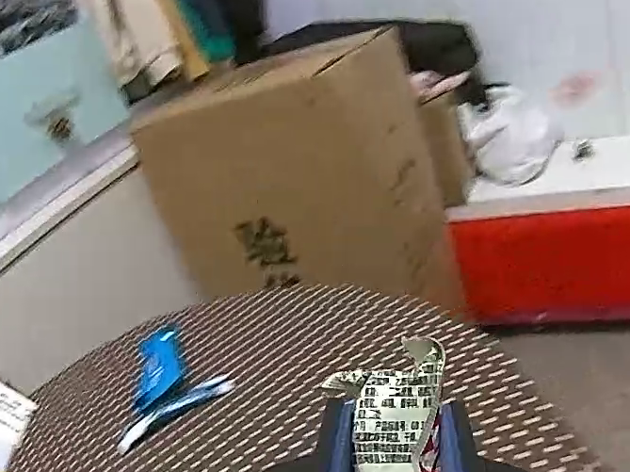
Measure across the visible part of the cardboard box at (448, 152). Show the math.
Physical size ≈ 25.1 cm
Endpoints: (434, 98), (462, 204)
Apparent size = √((462 - 434)² + (204 - 98)²) = 110 px
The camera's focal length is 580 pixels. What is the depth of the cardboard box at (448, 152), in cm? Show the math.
Depth = focal length × physical size / apparent size = 580 × 25.1 / 110 = 132.3 cm
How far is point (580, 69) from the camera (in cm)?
135.4
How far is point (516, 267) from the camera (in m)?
1.308
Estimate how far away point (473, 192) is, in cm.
134.1
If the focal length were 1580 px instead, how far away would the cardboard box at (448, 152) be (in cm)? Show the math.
Depth = focal length × physical size / apparent size = 1580 × 25.1 / 110 = 360.5 cm
